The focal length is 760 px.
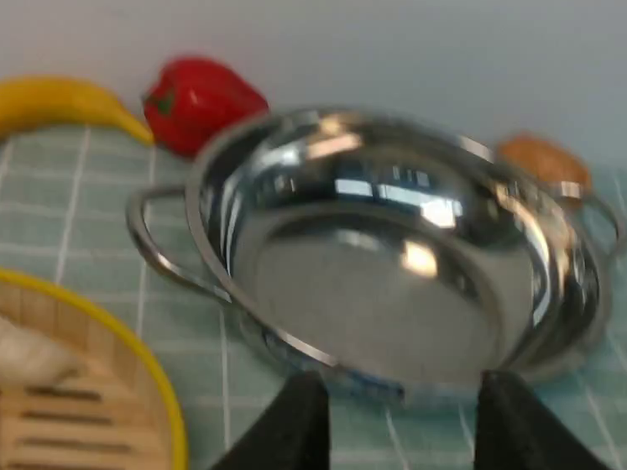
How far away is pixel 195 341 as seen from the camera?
417 millimetres

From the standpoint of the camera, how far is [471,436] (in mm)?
402

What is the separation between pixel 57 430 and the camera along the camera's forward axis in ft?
1.096

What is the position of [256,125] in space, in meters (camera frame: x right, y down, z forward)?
(-0.033, -0.065, 0.455)

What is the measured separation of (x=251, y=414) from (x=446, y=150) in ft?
0.724

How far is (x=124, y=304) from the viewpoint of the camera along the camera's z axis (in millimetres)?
426

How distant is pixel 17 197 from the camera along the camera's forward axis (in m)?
0.467

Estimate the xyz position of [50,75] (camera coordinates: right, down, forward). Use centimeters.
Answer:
(-17.6, -10.7, 53.5)

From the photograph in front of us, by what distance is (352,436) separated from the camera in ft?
1.286

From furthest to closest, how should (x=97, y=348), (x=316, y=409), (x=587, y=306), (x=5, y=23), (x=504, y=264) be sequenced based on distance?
1. (x=5, y=23)
2. (x=504, y=264)
3. (x=587, y=306)
4. (x=97, y=348)
5. (x=316, y=409)

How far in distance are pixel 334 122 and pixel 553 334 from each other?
192 millimetres

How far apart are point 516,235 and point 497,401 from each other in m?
0.393

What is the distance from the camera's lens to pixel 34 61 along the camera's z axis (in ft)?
1.824

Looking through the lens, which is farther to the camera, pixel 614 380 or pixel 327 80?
pixel 327 80

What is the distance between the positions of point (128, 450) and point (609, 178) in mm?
449

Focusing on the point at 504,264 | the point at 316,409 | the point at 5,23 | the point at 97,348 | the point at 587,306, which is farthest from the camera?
the point at 5,23

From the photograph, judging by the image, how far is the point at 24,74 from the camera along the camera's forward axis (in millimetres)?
560

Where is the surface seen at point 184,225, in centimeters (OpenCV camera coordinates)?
(-7.9, -0.6, 47.6)

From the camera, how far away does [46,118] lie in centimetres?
51.5

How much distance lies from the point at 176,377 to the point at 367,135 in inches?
7.87

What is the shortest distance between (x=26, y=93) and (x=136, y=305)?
17.7 cm

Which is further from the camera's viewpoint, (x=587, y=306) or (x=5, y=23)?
(x=5, y=23)

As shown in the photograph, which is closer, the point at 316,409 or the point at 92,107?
the point at 316,409
